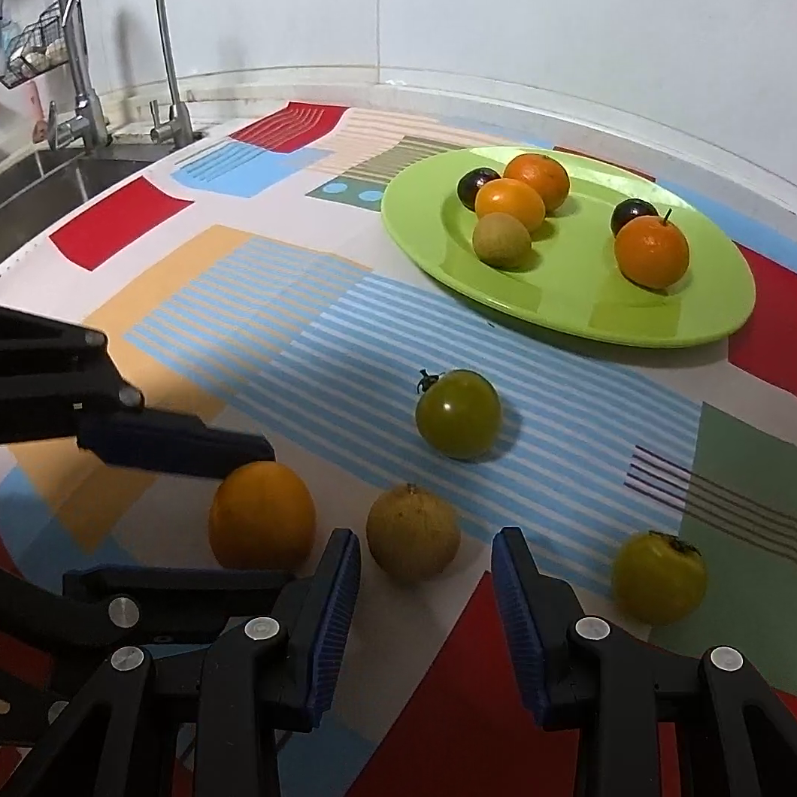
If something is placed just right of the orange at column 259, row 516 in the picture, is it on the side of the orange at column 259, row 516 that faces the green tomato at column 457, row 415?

Yes

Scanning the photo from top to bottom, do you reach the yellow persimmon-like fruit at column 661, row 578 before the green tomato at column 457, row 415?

No

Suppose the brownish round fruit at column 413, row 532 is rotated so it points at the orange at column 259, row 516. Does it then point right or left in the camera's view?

Left

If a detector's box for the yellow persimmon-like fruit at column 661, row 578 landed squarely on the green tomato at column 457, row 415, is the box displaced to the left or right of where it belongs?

Left

